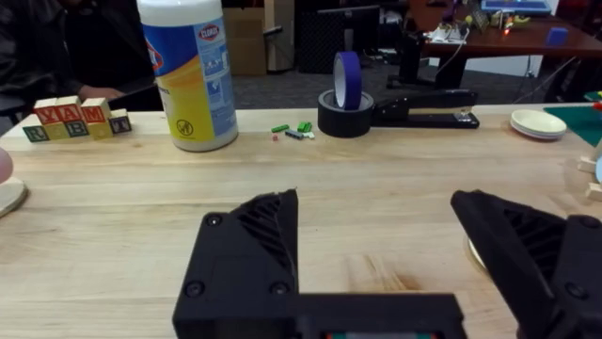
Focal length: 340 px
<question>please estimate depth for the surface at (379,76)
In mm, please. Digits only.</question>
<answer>3101</answer>
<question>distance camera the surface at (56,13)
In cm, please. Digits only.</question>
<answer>115.0</answer>
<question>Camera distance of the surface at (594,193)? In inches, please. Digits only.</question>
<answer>17.2</answer>
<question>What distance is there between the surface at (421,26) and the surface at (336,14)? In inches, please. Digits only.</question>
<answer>59.8</answer>
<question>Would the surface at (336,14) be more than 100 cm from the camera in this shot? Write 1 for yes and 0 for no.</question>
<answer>1</answer>
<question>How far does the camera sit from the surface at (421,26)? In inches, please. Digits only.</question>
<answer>63.6</answer>
